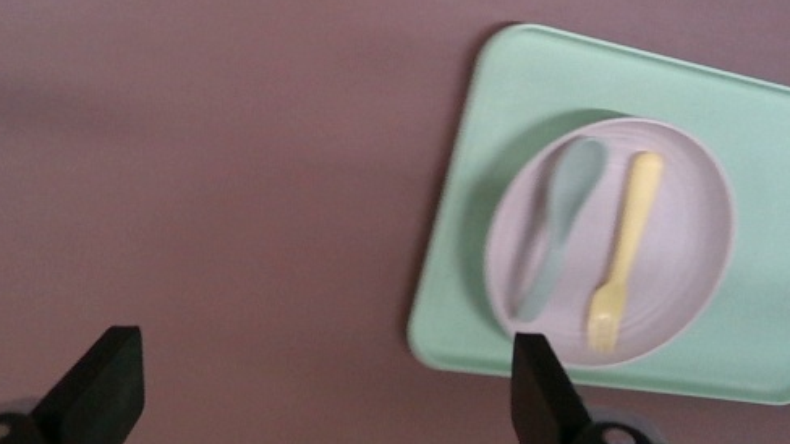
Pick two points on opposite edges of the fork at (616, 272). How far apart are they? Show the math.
Physical size ~ 16.3 cm
Edges: (595, 351), (650, 150)
Size in the image = sqrt((650 - 595)**2 + (351 - 150)**2) = 208 px
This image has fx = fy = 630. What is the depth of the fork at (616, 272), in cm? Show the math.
Distance from the camera = focal length * physical size / size in the image = 630 * 16.3 / 208 = 49.4 cm
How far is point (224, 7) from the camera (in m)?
0.41
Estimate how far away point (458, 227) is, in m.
0.46
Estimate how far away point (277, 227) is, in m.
0.44
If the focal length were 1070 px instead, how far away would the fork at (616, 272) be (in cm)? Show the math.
Distance from the camera = focal length * physical size / size in the image = 1070 * 16.3 / 208 = 83.9 cm
